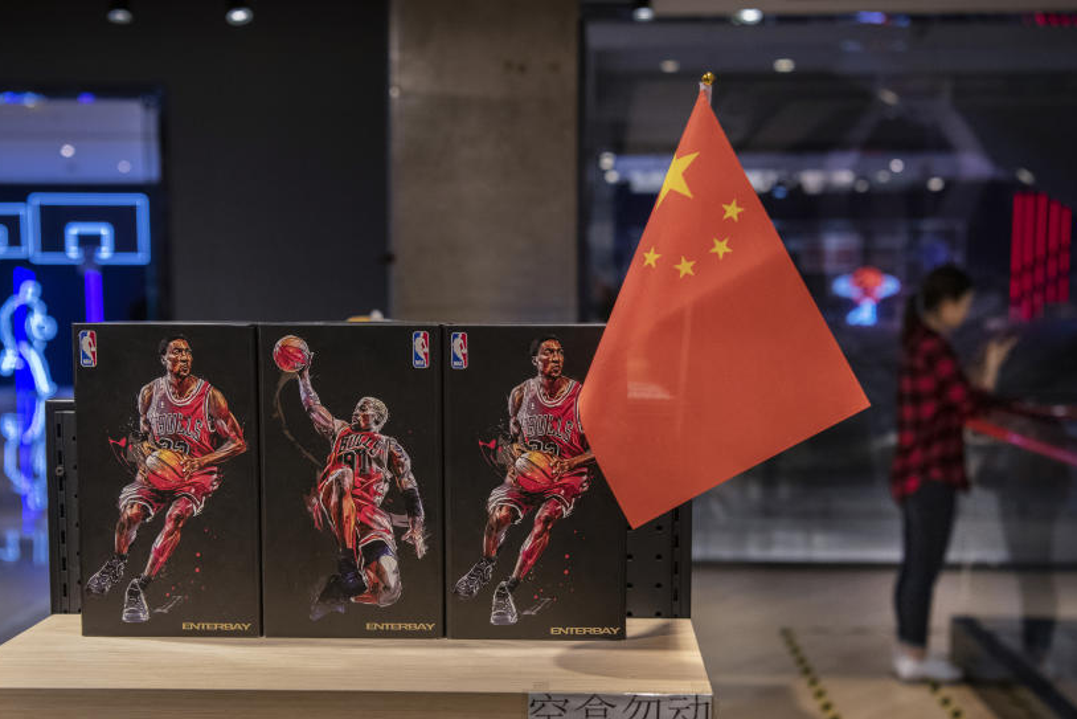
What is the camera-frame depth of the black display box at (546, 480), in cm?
119.8
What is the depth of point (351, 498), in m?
1.192
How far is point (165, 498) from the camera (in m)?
1.199
